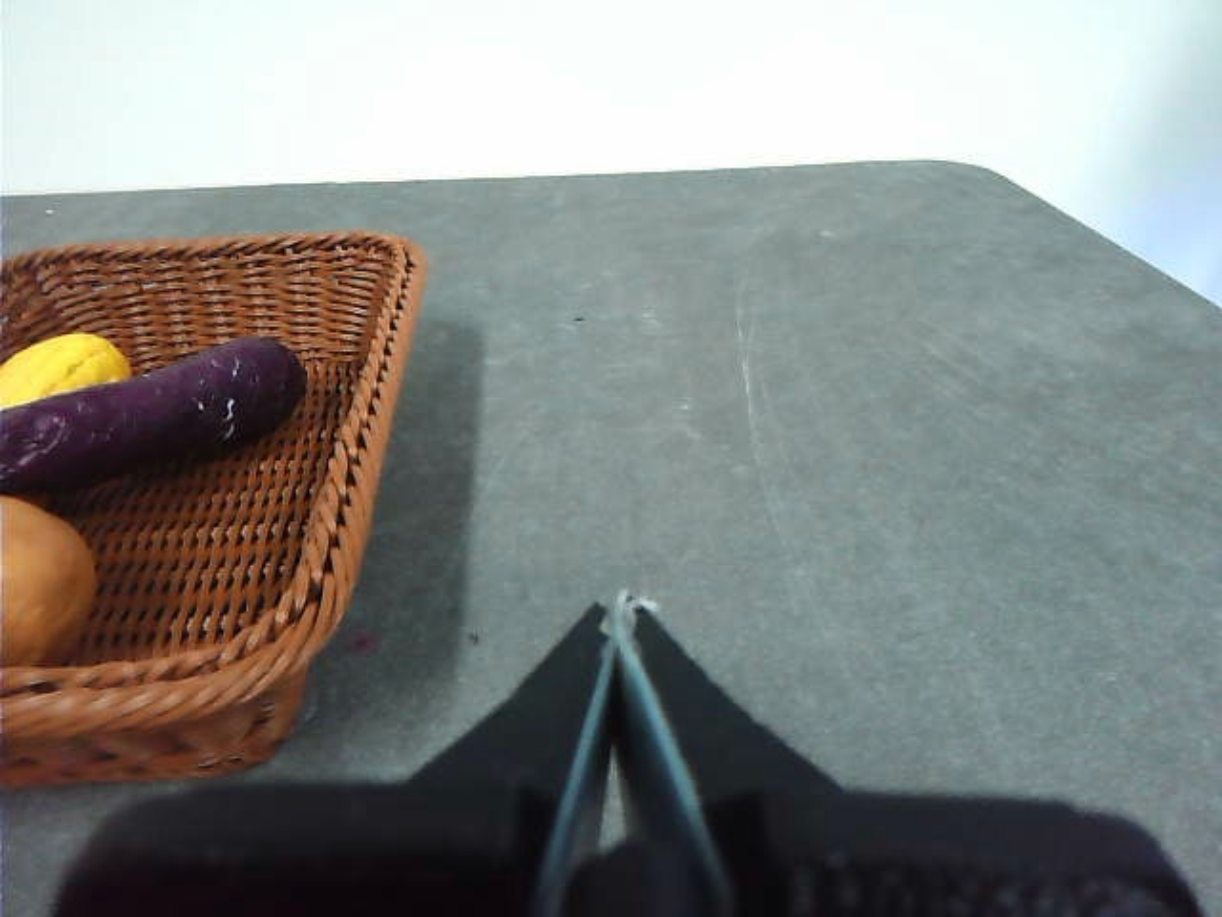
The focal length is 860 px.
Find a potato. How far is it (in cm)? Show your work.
Pixel: (41, 577)
Opposite edges: (48, 512), (48, 656)
Span in the image = 656 - 512 = 144 px
Real span ~ 4.1 cm
Distance from the camera = focal length * real span / span in the image = 860 * 4.1 / 144 = 24.5 cm
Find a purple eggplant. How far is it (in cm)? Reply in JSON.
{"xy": [144, 415], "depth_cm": 29.5}
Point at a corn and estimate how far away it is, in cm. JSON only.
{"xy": [63, 365], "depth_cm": 33.0}
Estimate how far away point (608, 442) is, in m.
0.387
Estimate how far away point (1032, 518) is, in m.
0.337
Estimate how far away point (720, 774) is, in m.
0.081
